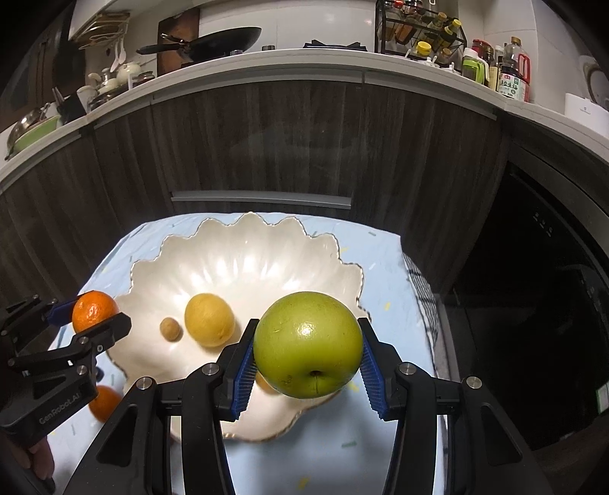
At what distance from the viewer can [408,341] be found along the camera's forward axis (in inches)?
9.33

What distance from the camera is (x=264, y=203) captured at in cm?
63.6

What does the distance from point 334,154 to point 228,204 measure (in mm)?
339

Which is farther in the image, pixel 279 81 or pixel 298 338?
pixel 279 81

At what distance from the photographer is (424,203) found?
569 mm

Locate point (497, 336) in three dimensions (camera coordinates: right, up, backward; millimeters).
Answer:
(473, -184, -422)

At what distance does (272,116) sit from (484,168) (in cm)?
56.1

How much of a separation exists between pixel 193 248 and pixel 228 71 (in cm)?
44.1

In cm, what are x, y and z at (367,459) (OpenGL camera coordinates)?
(5.3, -17.6, -15.0)

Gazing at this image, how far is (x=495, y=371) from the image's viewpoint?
392 mm

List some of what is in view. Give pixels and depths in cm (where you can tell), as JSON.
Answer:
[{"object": "green apple", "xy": [308, 344], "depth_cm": 8.0}, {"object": "dark appliance", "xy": [552, 304]}, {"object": "small brown fruit", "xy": [171, 329], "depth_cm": 22.7}]

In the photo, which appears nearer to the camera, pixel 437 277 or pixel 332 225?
pixel 332 225

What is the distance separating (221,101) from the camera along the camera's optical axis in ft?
1.489

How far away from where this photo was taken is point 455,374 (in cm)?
57.6

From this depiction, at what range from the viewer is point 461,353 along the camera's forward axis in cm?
57.3

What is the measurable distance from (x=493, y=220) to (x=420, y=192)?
0.223 meters

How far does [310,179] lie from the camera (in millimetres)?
584

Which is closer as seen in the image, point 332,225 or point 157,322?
point 157,322
